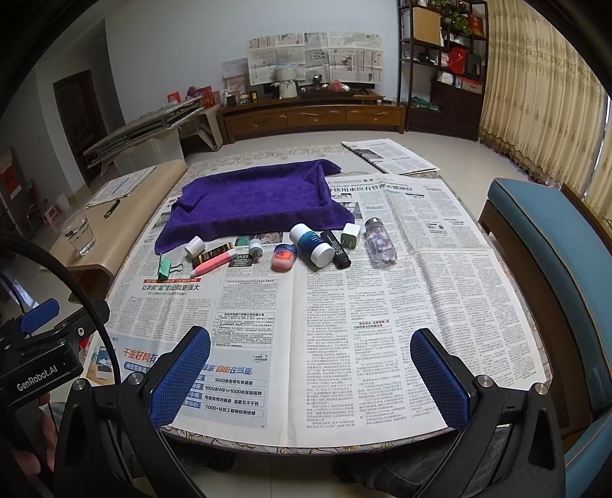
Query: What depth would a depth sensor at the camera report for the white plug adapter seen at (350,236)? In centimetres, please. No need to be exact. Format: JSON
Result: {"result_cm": 38}
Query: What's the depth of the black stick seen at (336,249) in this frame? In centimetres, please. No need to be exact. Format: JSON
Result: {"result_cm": 37}
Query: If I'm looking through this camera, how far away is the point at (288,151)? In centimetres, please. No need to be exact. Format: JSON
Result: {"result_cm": 70}
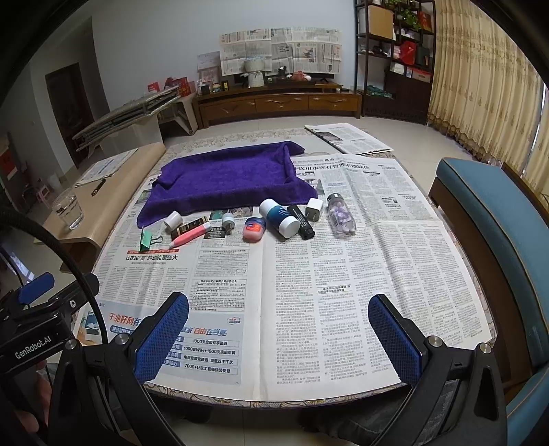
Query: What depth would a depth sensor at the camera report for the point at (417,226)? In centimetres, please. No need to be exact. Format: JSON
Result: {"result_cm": 35}
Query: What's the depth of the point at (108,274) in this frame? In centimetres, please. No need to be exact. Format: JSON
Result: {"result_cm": 32}
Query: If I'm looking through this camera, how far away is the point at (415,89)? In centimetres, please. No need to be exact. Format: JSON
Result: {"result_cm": 175}
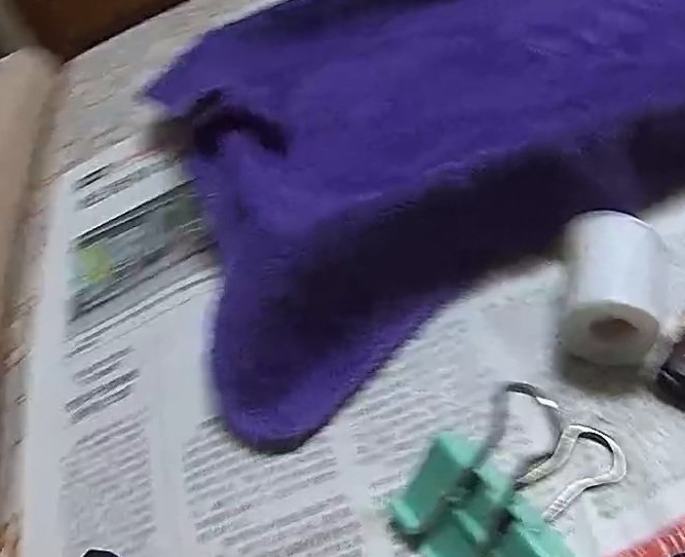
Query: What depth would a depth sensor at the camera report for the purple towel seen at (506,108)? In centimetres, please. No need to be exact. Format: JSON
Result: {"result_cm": 26}
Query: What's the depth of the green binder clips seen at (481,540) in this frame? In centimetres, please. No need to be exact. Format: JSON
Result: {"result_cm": 13}
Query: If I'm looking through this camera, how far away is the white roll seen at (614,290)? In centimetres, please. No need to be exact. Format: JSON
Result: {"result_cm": 15}
